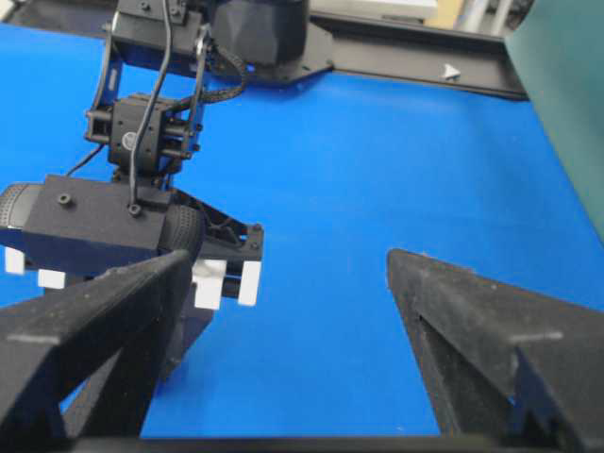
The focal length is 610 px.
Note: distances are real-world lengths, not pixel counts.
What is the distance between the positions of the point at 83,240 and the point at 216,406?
18.3 centimetres

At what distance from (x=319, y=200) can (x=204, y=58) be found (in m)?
0.285

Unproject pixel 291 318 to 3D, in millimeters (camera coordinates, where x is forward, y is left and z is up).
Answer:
(480, 6, -65)

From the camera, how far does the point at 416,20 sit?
3.597ft

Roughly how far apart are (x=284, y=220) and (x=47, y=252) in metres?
0.297

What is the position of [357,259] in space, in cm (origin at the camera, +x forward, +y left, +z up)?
(54.0, -5.2, -2.1)

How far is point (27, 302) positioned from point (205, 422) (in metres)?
0.315

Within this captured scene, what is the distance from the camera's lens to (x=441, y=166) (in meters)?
0.652

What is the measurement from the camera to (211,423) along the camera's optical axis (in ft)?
1.316

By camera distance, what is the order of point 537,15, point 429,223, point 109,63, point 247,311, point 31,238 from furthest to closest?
point 537,15 > point 429,223 > point 247,311 > point 109,63 > point 31,238

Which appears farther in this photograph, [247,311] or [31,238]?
[247,311]

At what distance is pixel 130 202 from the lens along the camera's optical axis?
28.3 cm

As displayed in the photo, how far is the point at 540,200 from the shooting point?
63.8 cm

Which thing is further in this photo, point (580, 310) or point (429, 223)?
point (429, 223)

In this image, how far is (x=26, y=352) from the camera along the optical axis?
0.085 m

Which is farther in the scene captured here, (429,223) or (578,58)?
(578,58)

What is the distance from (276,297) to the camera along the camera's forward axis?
19.36 inches

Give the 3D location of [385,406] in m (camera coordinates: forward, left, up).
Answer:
(0.438, -0.062, -0.123)

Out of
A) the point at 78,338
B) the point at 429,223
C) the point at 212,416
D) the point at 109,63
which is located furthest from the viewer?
the point at 429,223

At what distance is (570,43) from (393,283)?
681 mm

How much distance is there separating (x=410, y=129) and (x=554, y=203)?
0.173 meters

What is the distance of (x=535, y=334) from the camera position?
9.0 centimetres

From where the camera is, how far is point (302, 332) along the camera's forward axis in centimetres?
47.2
